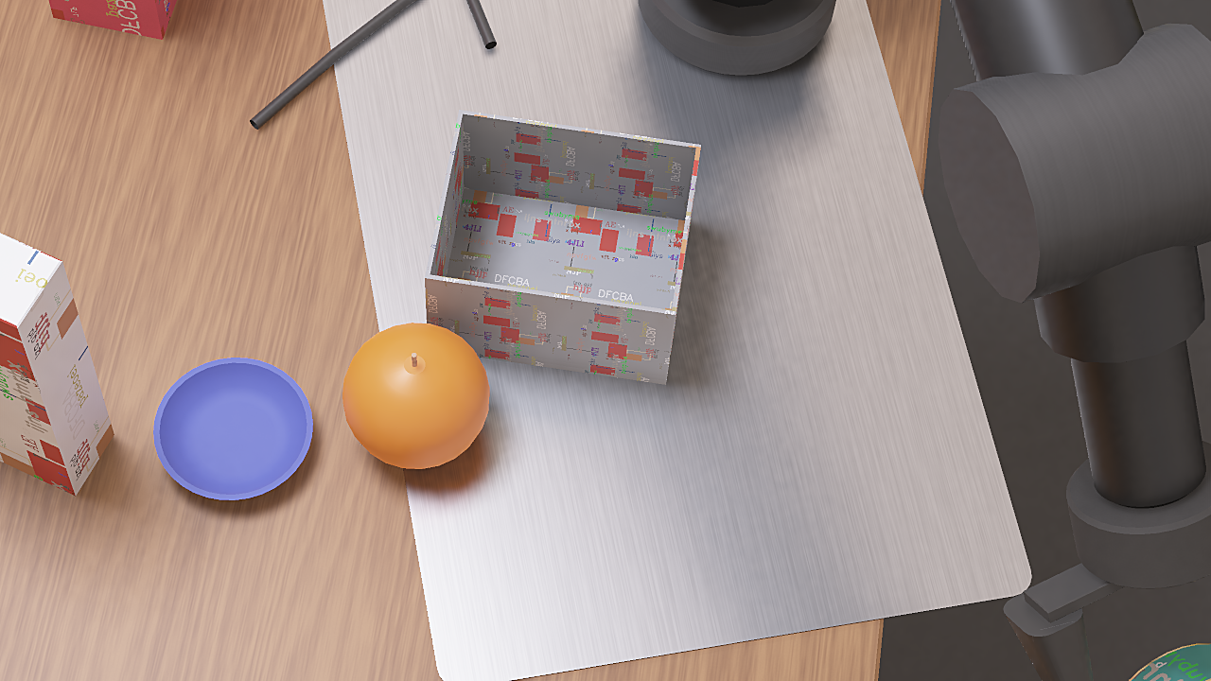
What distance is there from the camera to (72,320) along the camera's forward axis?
1155 mm

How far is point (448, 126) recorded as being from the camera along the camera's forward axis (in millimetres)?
1363

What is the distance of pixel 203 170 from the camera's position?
4.413 feet

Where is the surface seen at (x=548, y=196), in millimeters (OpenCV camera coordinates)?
(-30, -76, 1336)

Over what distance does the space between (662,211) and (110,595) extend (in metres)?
0.345

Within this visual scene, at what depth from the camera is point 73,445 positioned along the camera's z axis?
1.222 metres

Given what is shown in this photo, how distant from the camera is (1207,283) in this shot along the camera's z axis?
208.1 cm

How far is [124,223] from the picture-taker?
132.8 cm

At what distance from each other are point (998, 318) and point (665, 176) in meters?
0.810

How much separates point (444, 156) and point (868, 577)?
320mm

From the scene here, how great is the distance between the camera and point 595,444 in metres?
1.279

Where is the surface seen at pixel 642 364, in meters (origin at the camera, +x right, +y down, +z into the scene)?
(0.019, 0.012, 1.280)

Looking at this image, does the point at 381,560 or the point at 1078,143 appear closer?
the point at 1078,143

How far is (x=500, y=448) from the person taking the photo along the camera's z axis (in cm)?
127.5

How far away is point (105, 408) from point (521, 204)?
9.64 inches

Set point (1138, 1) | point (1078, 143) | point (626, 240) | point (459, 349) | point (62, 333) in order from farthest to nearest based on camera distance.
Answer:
point (1138, 1) → point (626, 240) → point (459, 349) → point (62, 333) → point (1078, 143)

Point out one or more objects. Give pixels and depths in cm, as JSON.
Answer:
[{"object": "bowl", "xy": [233, 428], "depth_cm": 127.1}]

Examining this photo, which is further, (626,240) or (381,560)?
(626,240)
